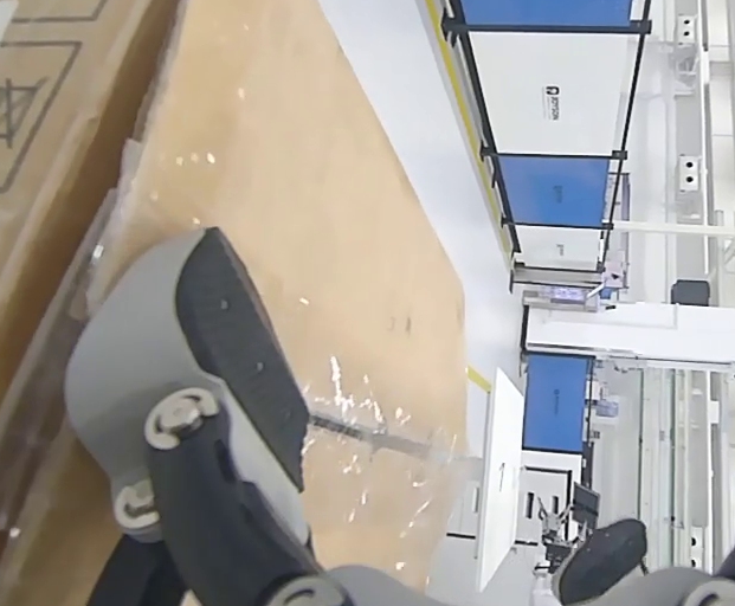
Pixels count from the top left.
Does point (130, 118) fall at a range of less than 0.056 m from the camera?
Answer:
No.
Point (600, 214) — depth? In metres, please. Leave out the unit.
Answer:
4.55
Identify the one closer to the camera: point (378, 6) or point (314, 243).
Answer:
point (314, 243)
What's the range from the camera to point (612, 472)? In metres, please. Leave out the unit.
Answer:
6.72
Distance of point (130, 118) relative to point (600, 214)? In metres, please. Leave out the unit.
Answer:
4.92
